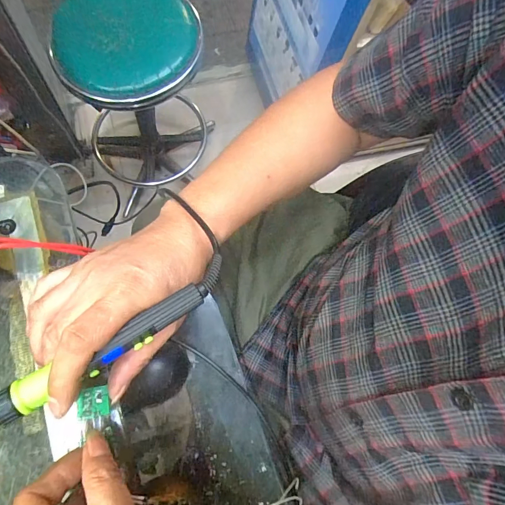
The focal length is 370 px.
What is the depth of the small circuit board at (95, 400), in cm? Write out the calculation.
Edge pixels: (76, 405), (110, 399)
Real size ≈ 2.5 cm
Apparent size = √((110 - 76)² + (405 - 399)²) = 35 px
Depth = focal length · real size / apparent size = 370 · 2.5 / 35 = 26.4 cm
